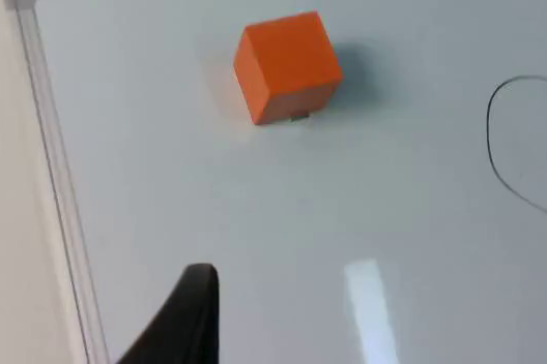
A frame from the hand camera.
How wide should I open the fingers to get around the orange cube? Answer in a sentence. Answer: The orange cube is roughly 7.0 cm across.
Quick one: depth of the orange cube? Answer in a sentence. Answer: The distance between the lens and the orange cube is 38.8 cm.
